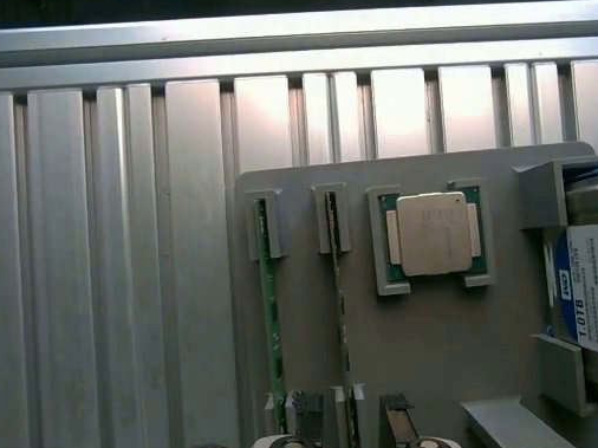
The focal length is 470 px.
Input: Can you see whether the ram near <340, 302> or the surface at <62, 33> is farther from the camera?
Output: surface at <62, 33>
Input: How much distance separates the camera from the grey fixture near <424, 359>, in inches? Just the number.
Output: 10.0
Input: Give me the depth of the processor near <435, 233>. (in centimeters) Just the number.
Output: 24.3
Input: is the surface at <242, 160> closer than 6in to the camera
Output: no
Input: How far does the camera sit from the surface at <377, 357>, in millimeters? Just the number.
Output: 254
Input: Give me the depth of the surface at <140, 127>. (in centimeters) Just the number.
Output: 27.7
